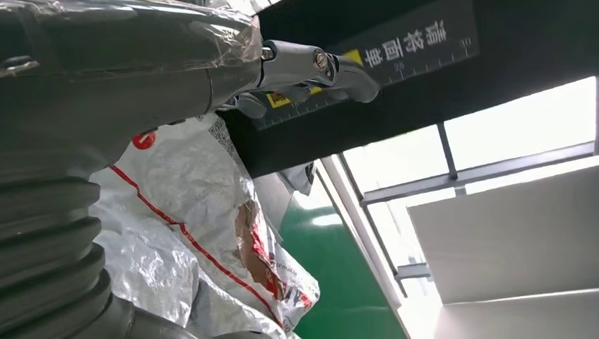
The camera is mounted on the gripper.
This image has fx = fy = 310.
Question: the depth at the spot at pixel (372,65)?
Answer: About 23.4 cm.

